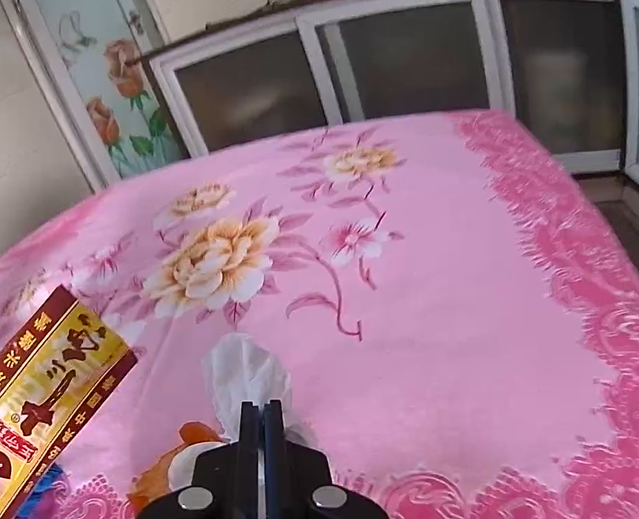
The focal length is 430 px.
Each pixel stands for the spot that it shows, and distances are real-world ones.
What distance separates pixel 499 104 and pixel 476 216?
0.91m

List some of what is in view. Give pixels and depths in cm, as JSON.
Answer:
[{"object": "crumpled white tissue", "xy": [245, 370], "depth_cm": 13.1}]

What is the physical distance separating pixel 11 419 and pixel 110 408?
138 millimetres

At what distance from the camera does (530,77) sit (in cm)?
104.5

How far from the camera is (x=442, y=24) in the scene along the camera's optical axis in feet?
3.15

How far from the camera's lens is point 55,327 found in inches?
6.20

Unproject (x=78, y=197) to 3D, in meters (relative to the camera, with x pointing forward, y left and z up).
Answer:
(1.808, 1.146, 0.329)

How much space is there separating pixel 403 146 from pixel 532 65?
84.9 cm

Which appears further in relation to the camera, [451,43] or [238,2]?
[238,2]

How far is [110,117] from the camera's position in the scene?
6.330ft

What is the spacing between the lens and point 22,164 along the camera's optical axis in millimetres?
1463

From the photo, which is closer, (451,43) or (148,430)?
(148,430)

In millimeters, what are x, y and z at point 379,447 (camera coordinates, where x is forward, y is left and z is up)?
(206, -34, -97)

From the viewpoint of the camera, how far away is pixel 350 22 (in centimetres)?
97.4

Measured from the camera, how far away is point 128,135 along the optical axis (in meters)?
2.04

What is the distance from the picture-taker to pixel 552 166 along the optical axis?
1.345ft

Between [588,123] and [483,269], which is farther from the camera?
[588,123]

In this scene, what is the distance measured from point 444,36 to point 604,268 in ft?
3.06
